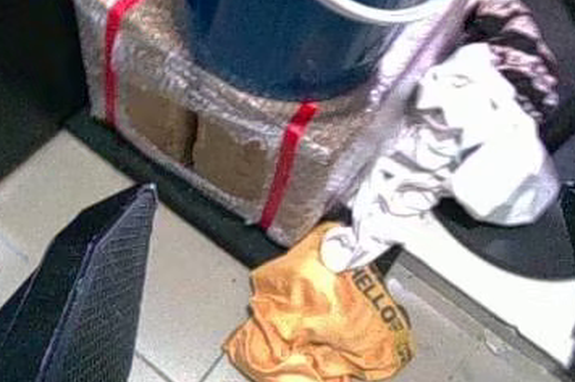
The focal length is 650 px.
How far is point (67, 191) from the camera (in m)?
0.815
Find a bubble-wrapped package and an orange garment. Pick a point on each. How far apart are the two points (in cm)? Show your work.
Bubble-wrapped package: at (278, 160), depth ≈ 65.1 cm
Orange garment: at (322, 329), depth ≈ 75.1 cm
Gap in the image plane ≈ 20.9 cm
Depth gap = 75.1 - 65.1 = 10.0 cm
Distance = √(gap in the image plane² + depth gap²) = √(20.9² + 10.0²) = 23.2 cm
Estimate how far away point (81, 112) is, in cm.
85.3
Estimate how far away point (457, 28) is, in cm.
87.4
